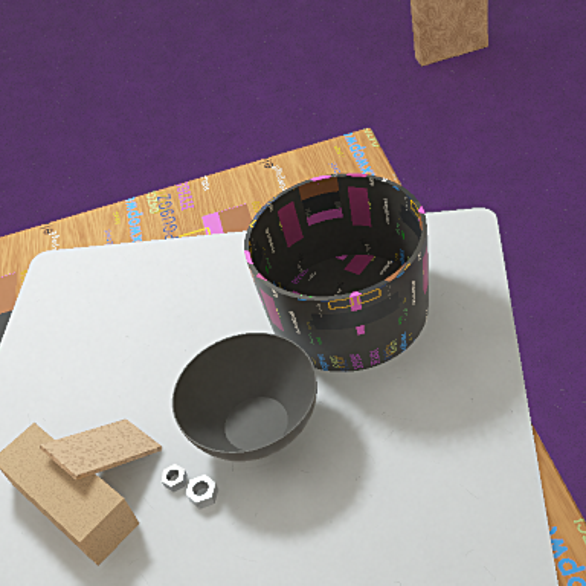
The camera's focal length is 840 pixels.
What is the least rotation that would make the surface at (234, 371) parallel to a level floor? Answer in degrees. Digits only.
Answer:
52
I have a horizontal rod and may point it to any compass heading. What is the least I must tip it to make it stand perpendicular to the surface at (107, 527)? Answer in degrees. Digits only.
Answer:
1
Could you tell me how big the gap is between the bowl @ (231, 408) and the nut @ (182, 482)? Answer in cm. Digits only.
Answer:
2.4
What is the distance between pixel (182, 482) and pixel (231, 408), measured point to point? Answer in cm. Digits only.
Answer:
7.0
